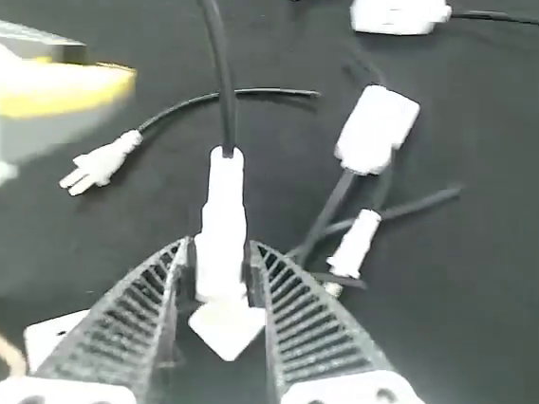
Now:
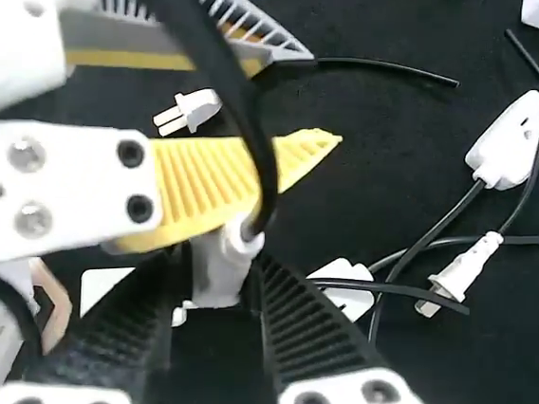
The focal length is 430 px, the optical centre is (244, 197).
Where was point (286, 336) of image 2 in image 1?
on the gripper
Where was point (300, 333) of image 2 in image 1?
on the gripper
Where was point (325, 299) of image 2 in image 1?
on the gripper
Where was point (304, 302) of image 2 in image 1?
on the gripper
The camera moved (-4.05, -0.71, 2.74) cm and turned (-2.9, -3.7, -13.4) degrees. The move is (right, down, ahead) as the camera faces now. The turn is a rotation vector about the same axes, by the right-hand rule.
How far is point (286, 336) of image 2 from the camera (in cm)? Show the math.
Same point in image 1: it moves with the camera, so can't triangulate
Estimated depth ≈ 9.4 cm
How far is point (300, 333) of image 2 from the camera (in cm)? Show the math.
Same point in image 1: it moves with the camera, so can't triangulate
Estimated depth ≈ 9.4 cm
